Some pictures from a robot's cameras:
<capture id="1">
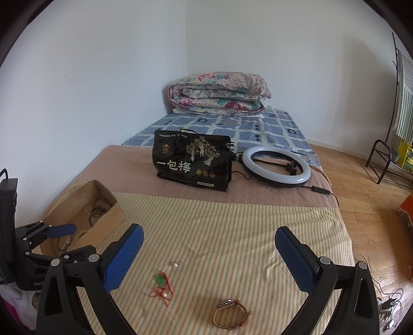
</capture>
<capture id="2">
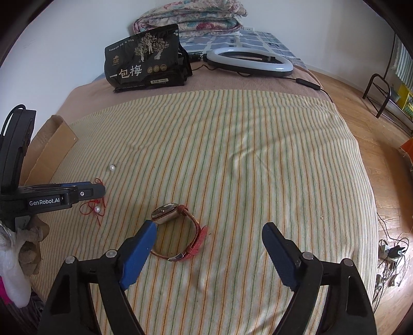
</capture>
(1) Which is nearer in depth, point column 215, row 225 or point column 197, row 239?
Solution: Point column 197, row 239
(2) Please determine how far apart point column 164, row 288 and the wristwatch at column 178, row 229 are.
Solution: Around 6.9 cm
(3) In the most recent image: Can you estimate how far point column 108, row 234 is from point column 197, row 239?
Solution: Around 12.0 cm
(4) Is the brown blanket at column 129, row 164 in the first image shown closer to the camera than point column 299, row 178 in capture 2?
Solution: Nope
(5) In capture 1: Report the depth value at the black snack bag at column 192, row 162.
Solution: Around 43.7 cm
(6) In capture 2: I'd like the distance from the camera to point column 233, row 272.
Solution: Around 13.5 cm
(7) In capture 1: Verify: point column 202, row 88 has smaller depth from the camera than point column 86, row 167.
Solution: Nope
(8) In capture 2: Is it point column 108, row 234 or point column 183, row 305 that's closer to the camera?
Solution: Point column 183, row 305
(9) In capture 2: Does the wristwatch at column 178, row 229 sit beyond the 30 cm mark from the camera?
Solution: Nope
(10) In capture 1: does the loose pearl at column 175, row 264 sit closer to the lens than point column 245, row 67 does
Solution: Yep
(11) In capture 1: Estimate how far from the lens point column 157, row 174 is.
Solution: Around 50.6 cm
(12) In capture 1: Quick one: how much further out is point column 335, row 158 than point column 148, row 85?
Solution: Around 35.1 cm
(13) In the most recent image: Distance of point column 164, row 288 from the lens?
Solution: Around 13.2 cm
